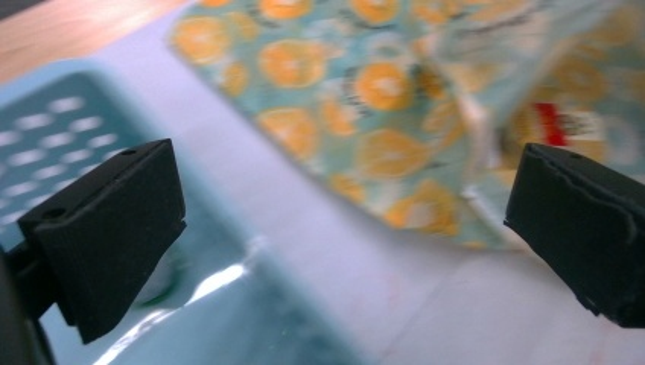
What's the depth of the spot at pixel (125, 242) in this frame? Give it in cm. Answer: It's about 6.7 cm away.
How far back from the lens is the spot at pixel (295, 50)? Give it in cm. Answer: I'd estimate 26.6 cm.
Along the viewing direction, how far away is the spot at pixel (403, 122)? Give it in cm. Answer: The depth is 25.0 cm.
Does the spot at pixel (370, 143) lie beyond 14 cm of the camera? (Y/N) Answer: Y.
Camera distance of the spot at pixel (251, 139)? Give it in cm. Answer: Maybe 23.6 cm.
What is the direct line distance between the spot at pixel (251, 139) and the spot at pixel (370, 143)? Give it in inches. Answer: roughly 3.3 in
